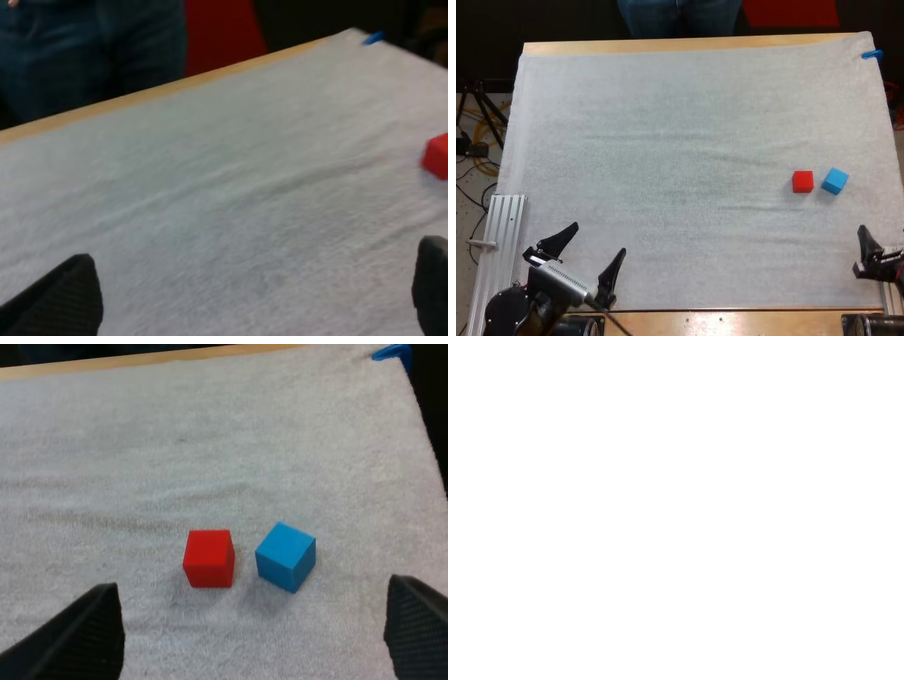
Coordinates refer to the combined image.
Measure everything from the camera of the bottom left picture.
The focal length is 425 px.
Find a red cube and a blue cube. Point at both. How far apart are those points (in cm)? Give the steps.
Red cube: at (208, 557), depth ≈ 37.7 cm
Blue cube: at (286, 556), depth ≈ 36.3 cm
Difference across the image ≈ 6.7 cm
Depth difference = 37.7 - 36.3 = 1.4 cm
Distance = sqrt(difference across the image^2 + depth difference^2) = sqrt(6.7^2 + 1.4^2) = 6.8 cm
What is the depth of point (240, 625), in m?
0.373
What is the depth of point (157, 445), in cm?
55.1
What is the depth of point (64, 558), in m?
0.450
